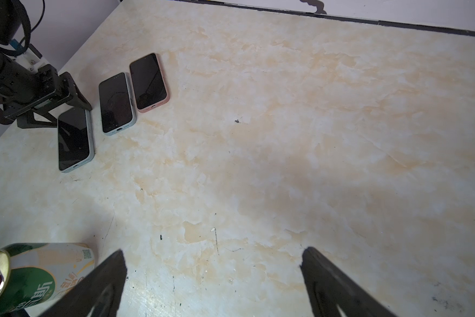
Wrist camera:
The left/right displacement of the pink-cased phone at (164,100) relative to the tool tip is 10.9 cm left.
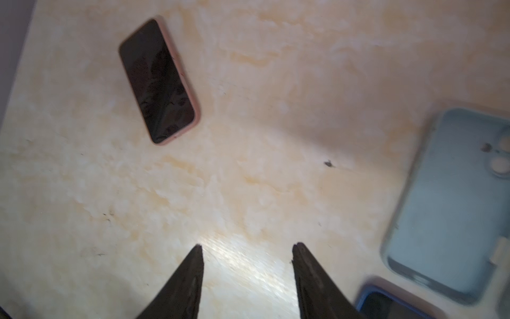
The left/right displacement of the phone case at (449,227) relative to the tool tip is 17.6 cm right.
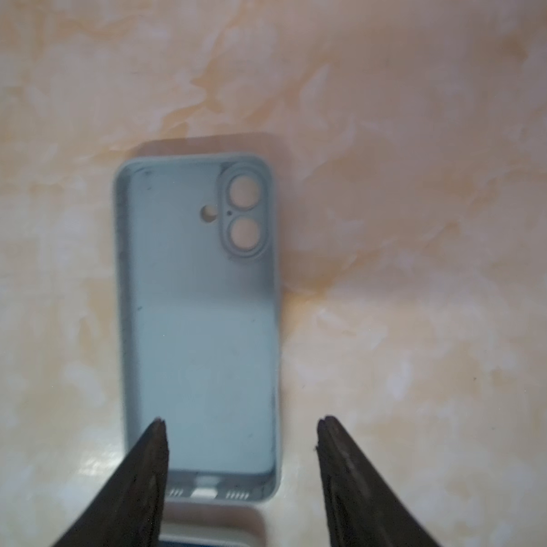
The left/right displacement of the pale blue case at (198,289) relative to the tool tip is 2.2 cm left.
